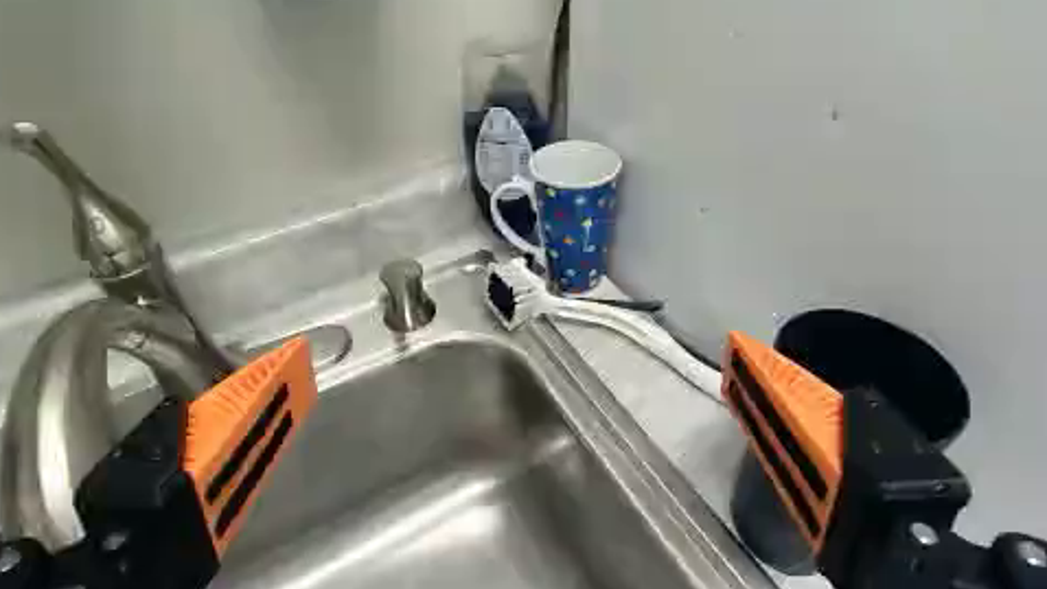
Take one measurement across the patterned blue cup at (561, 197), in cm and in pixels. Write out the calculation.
Physical size ~ 11.5 cm
Opposite edges: (530, 164), (608, 245)
Size in the image = sqrt((608 - 530)**2 + (245 - 164)**2) = 112 px
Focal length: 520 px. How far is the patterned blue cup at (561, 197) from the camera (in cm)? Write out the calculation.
Distance = focal length * physical size / size in the image = 520 * 11.5 / 112 = 53.4 cm
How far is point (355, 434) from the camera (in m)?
0.51
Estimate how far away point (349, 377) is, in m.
0.49
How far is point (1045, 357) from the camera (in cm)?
25.0
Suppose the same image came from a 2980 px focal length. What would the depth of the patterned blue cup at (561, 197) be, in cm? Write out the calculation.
Distance = focal length * physical size / size in the image = 2980 * 11.5 / 112 = 306.0 cm
